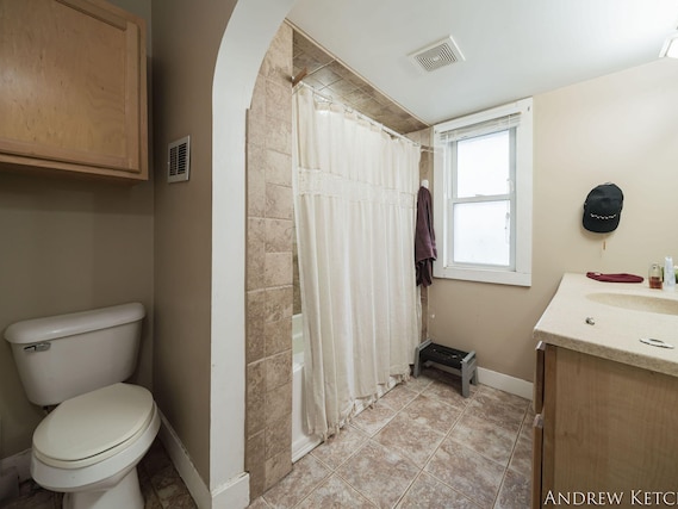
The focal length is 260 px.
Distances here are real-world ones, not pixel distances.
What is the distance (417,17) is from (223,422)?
6.47 feet

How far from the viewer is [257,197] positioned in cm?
111

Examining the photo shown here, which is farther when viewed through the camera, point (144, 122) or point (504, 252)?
point (504, 252)

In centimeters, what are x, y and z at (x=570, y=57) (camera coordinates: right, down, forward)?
(131, -111, 147)

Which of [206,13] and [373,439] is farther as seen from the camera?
[373,439]

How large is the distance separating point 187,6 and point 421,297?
243 centimetres

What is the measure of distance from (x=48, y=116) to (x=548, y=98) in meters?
2.73

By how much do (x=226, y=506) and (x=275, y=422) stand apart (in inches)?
12.8

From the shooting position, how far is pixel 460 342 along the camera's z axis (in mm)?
2261

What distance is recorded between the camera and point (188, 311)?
118cm

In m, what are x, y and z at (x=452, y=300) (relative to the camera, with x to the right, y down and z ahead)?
(1.00, 0.41, 2.30)

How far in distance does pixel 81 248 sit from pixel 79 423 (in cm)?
80

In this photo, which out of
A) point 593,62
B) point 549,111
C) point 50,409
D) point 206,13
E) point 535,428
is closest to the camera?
point 535,428

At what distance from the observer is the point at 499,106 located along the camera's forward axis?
6.54 ft

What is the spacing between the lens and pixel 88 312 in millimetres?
1274

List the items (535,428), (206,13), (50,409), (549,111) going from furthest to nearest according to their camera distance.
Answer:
(549,111) > (50,409) > (206,13) > (535,428)

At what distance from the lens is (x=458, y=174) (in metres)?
2.30

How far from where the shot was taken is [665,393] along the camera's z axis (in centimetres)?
61

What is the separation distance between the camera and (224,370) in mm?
1044

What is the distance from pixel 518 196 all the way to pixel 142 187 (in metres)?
2.48

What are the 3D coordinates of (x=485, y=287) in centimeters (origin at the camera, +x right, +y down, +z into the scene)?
(120, 27, 213)

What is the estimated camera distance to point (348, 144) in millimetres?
1685

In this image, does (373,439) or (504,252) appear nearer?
(373,439)
